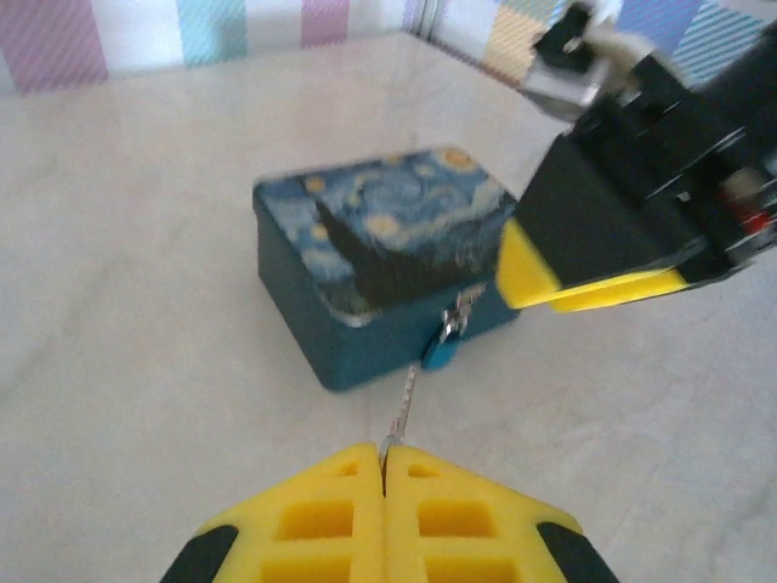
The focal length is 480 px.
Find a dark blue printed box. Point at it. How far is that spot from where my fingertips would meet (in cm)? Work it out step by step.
Where the fingertips would meet: pixel (385, 473), depth ≈ 9.3 cm
Dark blue printed box: pixel (370, 245), depth ≈ 28.0 cm
Forward = object depth - fingertip depth = 28.0 - 9.3 = 18.7 cm
Right of the fingertips ≈ -0.7 cm
Down from the fingertips ≈ -6.3 cm
Straight-line distance = sqrt(forward^2 + right^2 + down^2) = sqrt(18.7^2 + (-0.7)^2 + (-6.3)^2) = 19.7 cm
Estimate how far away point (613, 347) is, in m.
0.36
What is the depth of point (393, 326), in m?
0.26
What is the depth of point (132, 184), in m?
0.40
